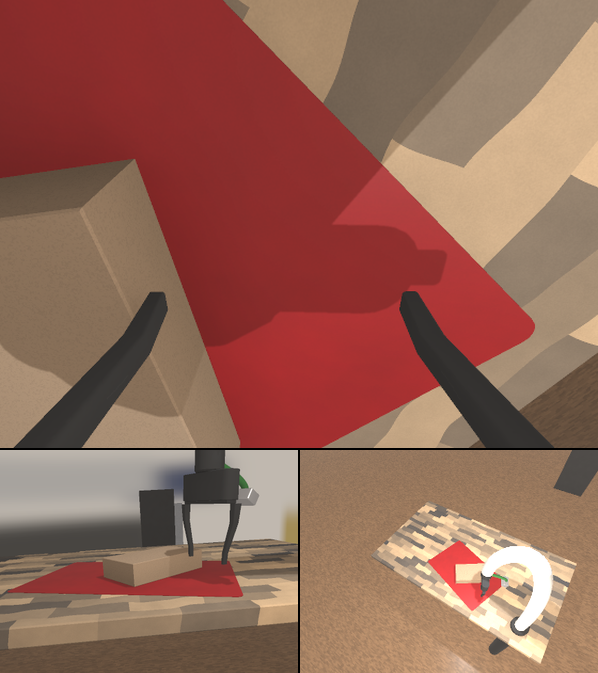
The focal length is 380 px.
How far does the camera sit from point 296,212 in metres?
0.152

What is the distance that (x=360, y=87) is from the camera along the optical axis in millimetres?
129

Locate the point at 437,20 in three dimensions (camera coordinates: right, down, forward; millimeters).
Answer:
(43, -64, 119)

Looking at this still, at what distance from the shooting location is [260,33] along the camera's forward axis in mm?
120

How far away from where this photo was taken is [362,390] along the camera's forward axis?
208 mm

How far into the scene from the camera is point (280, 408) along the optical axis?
0.217 metres

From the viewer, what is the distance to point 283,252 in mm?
162

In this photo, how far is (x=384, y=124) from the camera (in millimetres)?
135

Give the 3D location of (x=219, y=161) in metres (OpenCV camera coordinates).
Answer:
(-0.031, -0.024, 0.141)

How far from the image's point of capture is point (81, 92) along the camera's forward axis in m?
0.128

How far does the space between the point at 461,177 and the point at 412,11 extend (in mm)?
62

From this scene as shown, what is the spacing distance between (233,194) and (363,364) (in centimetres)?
11.5

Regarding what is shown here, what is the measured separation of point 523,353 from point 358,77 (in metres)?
0.162

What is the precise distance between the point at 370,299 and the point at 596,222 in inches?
3.73

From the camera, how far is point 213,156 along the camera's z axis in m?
0.140

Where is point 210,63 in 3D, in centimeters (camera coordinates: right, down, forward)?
(-3.0, -5.4, 12.4)
